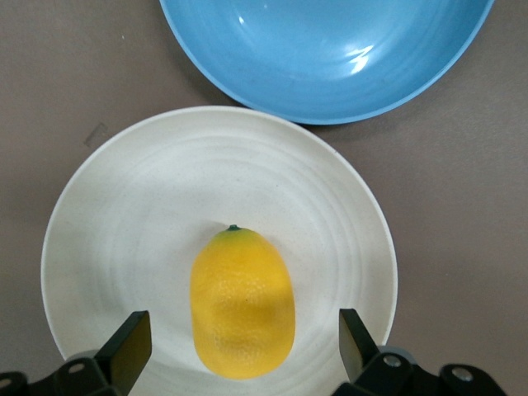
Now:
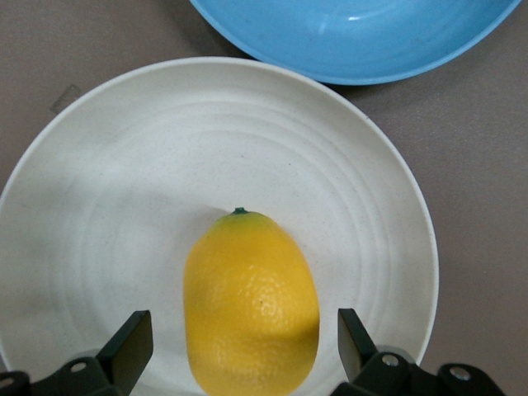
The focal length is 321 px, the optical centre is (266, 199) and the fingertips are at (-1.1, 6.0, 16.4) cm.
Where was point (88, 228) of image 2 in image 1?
[116, 238]
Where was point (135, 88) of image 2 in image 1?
[150, 130]
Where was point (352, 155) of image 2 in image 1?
[328, 178]
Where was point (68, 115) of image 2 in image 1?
[100, 154]
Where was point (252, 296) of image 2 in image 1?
[240, 295]
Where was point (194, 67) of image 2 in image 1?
[196, 113]
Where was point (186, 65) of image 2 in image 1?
[190, 112]
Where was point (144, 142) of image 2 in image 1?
[158, 169]
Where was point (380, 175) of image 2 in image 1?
[351, 196]
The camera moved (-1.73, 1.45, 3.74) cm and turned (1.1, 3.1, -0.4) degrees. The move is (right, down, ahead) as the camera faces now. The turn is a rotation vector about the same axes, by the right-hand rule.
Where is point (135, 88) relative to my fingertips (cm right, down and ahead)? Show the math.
Same point in image 1: (150, 130)
Lens distortion: small
Without the rotation = (150, 130) rotated by (-1.1, -3.1, 0.4) degrees = (131, 134)
Disparity in y = 134 - 88 = 46 px
Pixels from centre = 134 - 199 = -65 px
Depth = (focal length × move down - pixels from centre × move ahead) / disparity = (321 × 1.45 - (-65) × 3.74) / 46 = (465.45 - (-243.1)) / 46 = 708.55 / 46 = 15.4 cm
Right of the camera = (x - centre x) × depth / focal length = (135 - 266) × 15.4 / 321 = -6.3 cm
Down from the camera = (y - centre y) × depth / focal length = (88 - 199) × 15.4 / 321 = -5.3 cm
Offset = (right, down, depth) - fingertips = (-6.3, -5.3, 15.4) - (-1.1, 6.0, 16.4) = (-5.2, -11.3, -1.0) cm
Between the fingers? no
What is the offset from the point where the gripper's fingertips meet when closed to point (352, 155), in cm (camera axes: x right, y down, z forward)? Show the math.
Same point in image 1: (328, 178)
Lens distortion: small
Without the rotation = (328, 178) rotated by (-1.1, -3.1, 0.4) degrees = (310, 185)
Disparity in x = 310 - 352 = -42 px
Pixels from centre = 310 - 266 = 44 px
Depth = (focal length × move right - pixels from centre × move ahead) / disparity = (321 × (-1.73) - 44 × 3.74) / (-42) = (-555.33 - 164.56) / (-42) = -719.89 / (-42) = 17.1 cm
Right of the camera = (x - centre x) × depth / focal length = (352 - 266) × 17.1 / 321 = 4.6 cm
Down from the camera = (y - centre y) × depth / focal length = (155 - 199) × 17.1 / 321 = -2.3 cm
Offset = (right, down, depth) - fingertips = (4.6, -2.3, 17.1) - (-1.1, 6.0, 16.4) = (5.7, -8.3, 0.7) cm
Between the fingers? no
